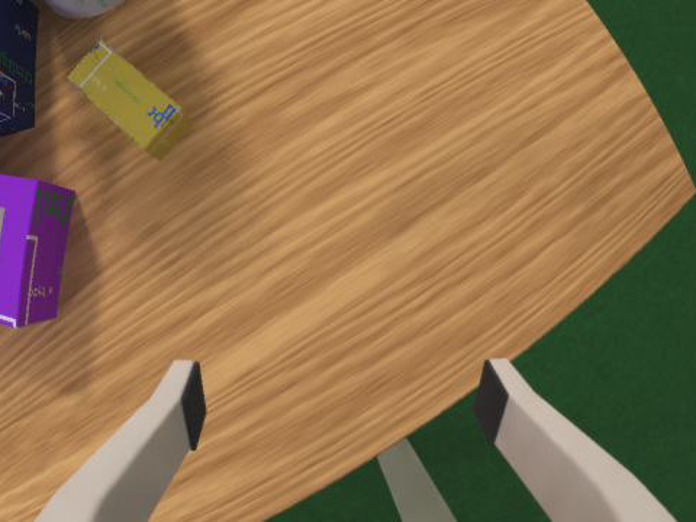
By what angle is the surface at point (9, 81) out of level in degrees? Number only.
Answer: 90
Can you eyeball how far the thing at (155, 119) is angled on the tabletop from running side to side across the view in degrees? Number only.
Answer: 42
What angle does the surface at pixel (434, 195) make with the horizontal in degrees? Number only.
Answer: 0
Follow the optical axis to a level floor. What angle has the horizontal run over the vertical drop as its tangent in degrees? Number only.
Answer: 6
